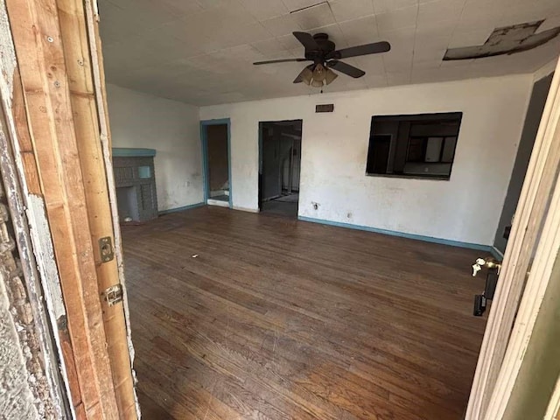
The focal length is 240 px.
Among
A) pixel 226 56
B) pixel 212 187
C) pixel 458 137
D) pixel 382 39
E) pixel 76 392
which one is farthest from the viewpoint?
pixel 212 187

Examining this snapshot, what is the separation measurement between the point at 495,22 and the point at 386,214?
279 centimetres

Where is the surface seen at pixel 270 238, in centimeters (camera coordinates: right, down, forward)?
(-15, 47, 391)

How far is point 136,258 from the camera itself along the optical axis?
3.03 metres

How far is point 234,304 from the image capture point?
84.9 inches

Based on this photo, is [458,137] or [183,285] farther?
[458,137]

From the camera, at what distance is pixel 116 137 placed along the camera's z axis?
418 cm

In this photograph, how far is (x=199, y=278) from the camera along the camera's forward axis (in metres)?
2.59

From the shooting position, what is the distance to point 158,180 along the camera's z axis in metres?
5.04

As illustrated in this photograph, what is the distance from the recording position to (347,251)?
11.3 ft

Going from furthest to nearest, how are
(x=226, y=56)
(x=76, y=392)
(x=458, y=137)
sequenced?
(x=458, y=137), (x=226, y=56), (x=76, y=392)

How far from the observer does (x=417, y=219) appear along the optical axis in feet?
13.0

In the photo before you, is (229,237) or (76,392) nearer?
(76,392)

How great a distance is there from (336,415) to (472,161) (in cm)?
381

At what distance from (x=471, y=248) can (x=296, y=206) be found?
12.3 ft

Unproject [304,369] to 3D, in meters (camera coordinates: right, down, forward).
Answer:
(0.16, 1.04, 1.53)

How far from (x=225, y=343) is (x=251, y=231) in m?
2.57

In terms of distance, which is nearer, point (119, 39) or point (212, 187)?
point (119, 39)

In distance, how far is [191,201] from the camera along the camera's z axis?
586 cm

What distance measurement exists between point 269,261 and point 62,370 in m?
2.44

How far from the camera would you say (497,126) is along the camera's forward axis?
128 inches

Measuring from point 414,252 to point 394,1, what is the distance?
9.84ft

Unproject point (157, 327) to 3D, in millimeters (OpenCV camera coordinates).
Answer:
(-972, 930, 1861)
